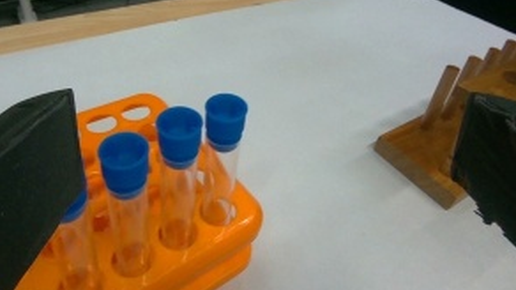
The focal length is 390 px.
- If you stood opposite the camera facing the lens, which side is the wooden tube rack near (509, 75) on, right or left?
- Left.
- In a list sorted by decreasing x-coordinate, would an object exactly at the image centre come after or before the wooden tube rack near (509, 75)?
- After.
